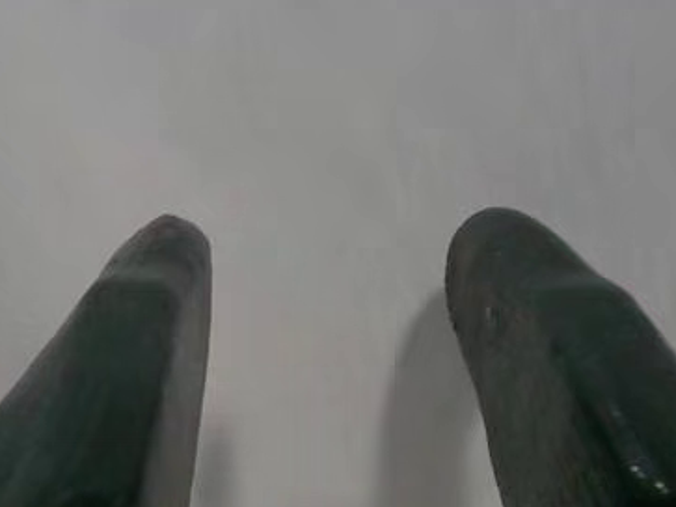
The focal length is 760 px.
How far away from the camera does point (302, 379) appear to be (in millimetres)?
157

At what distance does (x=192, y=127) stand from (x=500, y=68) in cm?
6.6

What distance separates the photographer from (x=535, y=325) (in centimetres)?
8.3

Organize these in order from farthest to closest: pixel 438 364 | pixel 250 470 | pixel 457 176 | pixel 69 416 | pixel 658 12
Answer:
pixel 250 470, pixel 438 364, pixel 457 176, pixel 658 12, pixel 69 416

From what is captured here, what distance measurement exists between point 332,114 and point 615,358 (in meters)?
0.062

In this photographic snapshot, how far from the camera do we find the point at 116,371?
6.4 cm

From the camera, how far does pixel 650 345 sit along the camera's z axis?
0.253 ft

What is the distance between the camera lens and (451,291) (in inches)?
4.56

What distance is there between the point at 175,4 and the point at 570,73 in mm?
71

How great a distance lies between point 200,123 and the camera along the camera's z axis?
5.55 inches

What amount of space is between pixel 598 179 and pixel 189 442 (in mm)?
58

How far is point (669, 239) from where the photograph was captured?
0.310ft

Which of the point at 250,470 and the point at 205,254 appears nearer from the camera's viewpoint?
the point at 205,254

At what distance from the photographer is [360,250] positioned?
0.130 meters

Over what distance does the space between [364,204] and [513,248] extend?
0.100 ft

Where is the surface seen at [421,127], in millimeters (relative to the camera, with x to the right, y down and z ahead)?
(12, -18, 109)

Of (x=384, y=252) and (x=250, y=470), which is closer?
(x=384, y=252)

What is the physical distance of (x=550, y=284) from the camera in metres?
0.089

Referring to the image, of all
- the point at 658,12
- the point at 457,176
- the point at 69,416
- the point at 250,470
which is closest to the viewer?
the point at 69,416

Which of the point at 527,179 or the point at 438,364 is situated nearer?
the point at 527,179

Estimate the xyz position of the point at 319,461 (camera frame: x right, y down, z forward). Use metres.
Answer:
(-0.004, 0.045, 0.169)

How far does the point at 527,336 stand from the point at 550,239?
2.4cm

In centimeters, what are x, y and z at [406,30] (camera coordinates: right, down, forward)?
(0.9, -3.1, 10.4)
